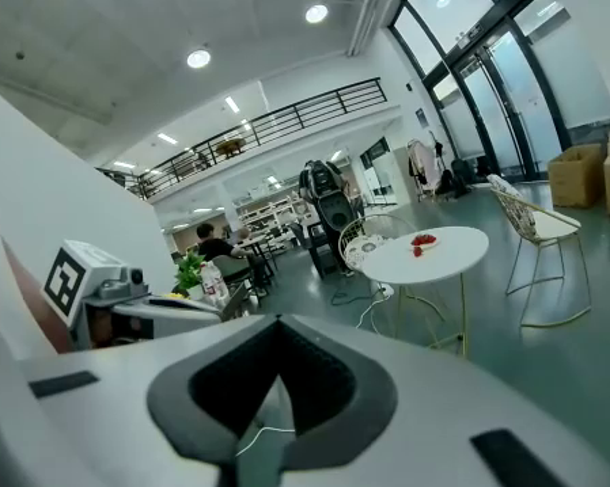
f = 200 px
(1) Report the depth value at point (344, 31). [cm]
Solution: That's 390.0 centimeters.
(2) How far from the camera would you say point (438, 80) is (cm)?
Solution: It's about 333.3 centimeters away.
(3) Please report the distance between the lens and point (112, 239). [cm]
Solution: I'd estimate 213.3 centimeters.
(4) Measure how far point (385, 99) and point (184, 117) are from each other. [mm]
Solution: Around 5800 millimeters, point to point.
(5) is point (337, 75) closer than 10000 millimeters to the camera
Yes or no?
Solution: Yes.
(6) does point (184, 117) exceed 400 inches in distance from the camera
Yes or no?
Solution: No.
